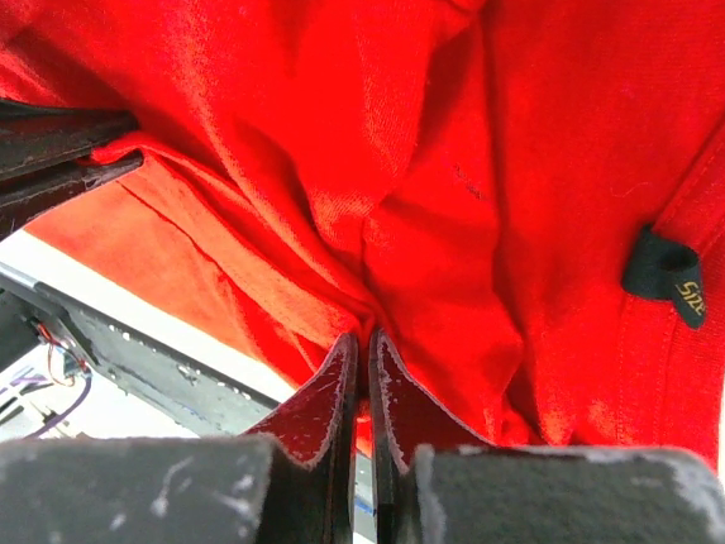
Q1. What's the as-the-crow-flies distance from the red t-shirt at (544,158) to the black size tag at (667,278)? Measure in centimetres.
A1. 3.3 centimetres

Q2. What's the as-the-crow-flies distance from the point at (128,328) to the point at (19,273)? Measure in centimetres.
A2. 17.0 centimetres

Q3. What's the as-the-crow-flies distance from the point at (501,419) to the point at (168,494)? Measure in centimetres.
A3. 12.5 centimetres

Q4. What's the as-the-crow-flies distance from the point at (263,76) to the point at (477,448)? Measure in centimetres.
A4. 10.0 centimetres

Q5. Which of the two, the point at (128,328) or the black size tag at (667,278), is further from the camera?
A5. The point at (128,328)

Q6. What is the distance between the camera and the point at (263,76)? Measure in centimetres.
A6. 11.1 centimetres

